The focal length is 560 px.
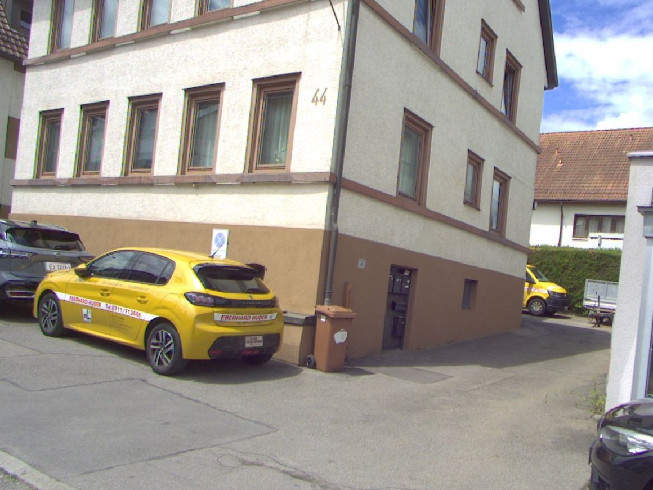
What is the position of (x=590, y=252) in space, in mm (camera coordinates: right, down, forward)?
(10828, 222, 21633)

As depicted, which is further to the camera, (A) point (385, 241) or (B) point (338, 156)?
(A) point (385, 241)

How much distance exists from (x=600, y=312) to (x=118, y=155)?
51.9 ft

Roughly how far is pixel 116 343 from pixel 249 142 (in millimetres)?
4038

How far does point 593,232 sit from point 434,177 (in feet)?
63.4

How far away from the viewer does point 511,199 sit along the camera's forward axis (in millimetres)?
14374

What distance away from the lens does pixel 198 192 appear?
10.7 m

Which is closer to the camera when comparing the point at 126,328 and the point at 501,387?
the point at 126,328

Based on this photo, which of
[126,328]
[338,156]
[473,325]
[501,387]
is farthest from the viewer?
[473,325]

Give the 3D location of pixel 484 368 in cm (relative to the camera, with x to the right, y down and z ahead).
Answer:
(282, 211, 948)

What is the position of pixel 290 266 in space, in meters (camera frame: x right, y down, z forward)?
(-0.55, 0.34, 8.98)

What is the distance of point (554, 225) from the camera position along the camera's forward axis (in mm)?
27776

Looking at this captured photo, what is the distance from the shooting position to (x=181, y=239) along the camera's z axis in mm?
10795

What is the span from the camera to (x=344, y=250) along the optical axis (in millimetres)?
8999

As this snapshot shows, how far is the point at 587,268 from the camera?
21601 mm

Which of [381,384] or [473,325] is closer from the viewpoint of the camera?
[381,384]

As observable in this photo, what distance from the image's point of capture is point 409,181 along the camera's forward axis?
1110 centimetres

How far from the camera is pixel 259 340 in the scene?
24.1 ft

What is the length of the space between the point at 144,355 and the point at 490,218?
348 inches

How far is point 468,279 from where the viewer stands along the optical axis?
12524 mm

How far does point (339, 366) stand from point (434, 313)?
12.7ft

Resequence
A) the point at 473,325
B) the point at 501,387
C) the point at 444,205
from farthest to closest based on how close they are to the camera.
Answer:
1. the point at 473,325
2. the point at 444,205
3. the point at 501,387

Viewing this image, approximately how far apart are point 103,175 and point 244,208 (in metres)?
4.41
